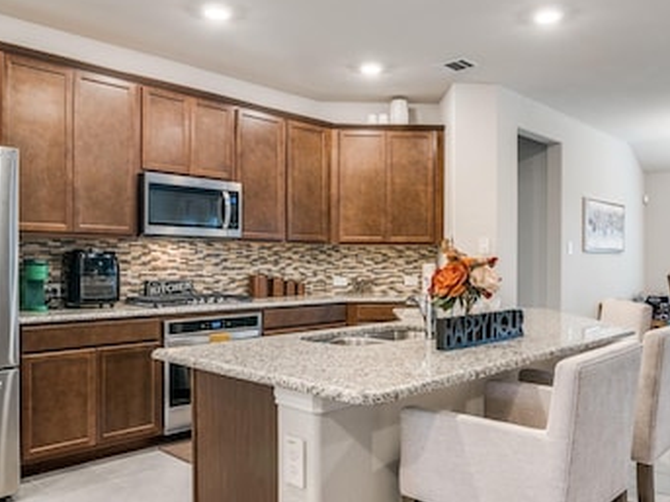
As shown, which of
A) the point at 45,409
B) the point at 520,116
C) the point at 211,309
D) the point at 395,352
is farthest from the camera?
the point at 520,116

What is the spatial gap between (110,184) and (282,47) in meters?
1.37

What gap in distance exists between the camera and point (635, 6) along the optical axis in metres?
3.15

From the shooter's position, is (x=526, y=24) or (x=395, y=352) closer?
(x=395, y=352)

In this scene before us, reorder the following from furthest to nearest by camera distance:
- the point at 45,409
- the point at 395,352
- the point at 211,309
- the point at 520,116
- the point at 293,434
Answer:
the point at 520,116 > the point at 211,309 > the point at 45,409 > the point at 395,352 > the point at 293,434

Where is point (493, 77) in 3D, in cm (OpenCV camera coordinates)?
(119, -129, 445)

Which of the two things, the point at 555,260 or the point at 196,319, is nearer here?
the point at 196,319

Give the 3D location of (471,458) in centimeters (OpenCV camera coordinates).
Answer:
(35, 53, 151)

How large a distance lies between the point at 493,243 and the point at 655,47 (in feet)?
5.61

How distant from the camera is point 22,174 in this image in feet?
11.6

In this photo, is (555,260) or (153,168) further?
(555,260)

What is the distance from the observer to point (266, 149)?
15.4 feet

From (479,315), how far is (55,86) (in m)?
2.88

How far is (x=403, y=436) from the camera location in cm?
167

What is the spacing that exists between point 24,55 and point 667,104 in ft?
16.0

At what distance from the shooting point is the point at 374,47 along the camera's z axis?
3913mm

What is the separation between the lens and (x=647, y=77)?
4.35 metres

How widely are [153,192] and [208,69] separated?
1.07 m

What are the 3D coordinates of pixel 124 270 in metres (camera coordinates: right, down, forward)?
(-1.40, 0.14, 4.24)

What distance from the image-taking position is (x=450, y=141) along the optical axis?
4.73m

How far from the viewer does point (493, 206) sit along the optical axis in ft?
15.0

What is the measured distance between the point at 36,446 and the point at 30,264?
103 cm

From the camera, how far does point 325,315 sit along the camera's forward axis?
465cm
